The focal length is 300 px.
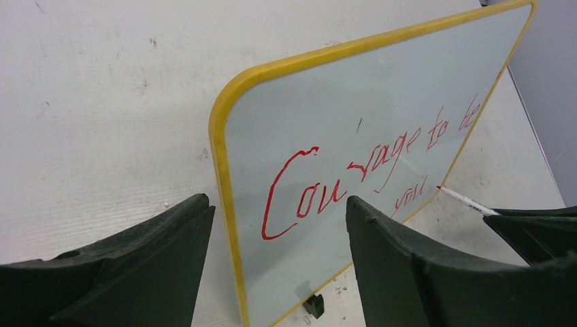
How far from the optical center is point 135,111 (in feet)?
1.097

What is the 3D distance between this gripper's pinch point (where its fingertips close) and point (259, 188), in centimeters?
2.1

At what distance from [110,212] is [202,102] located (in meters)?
0.164

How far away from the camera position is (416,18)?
0.611 meters

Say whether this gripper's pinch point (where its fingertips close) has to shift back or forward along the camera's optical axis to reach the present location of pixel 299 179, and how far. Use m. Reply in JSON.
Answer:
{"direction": "forward", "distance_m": 0.038}

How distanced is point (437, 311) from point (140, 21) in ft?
1.407

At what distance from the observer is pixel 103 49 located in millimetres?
338

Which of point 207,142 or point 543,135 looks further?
point 543,135

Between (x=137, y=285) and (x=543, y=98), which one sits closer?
(x=137, y=285)

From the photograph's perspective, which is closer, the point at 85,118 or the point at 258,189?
the point at 258,189

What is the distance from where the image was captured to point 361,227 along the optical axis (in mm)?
117

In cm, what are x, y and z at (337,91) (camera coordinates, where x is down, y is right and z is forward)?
(-4.2, 2.8, 16.4)

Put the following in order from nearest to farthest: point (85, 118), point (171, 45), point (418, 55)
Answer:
point (418, 55) → point (85, 118) → point (171, 45)

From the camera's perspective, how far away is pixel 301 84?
0.143 meters

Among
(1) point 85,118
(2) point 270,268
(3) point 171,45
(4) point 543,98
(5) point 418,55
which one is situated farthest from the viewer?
(4) point 543,98

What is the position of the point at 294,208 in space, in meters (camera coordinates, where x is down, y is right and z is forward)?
(0.028, 0.006, 0.202)

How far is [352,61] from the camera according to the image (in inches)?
6.25

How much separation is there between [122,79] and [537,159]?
0.827m

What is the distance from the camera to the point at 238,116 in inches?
5.10

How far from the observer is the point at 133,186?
313 mm

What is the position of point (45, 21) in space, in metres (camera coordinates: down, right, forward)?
(-0.160, -0.265, 0.319)

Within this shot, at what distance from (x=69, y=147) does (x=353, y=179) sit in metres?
0.284

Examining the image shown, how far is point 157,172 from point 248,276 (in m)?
0.178

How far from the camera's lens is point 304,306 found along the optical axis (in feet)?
1.141

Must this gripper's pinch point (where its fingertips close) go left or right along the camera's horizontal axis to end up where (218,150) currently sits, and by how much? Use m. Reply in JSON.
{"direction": "left", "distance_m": 0.026}

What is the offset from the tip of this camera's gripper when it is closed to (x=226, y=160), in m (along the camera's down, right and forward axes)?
(-0.020, -0.024, -0.009)

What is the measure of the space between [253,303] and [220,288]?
87 mm
